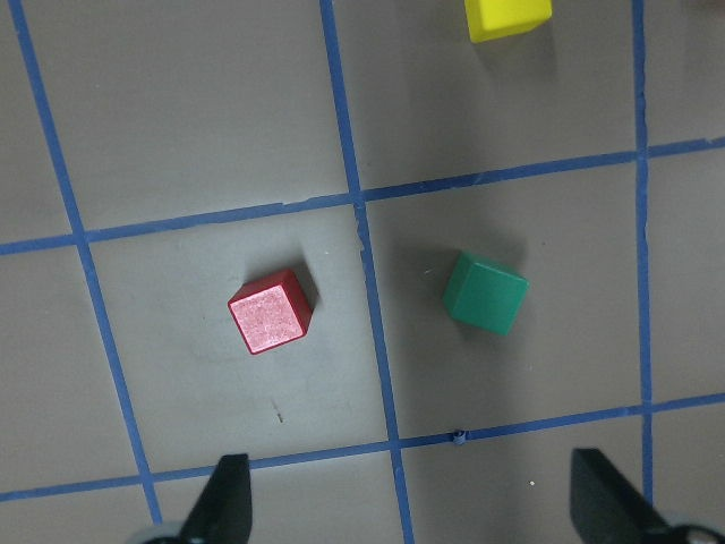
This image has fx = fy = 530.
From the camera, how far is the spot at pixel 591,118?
427 millimeters
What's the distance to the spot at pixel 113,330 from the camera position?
462 millimeters
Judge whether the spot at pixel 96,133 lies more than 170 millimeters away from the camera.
yes
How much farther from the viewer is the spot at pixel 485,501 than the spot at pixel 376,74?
96 millimeters
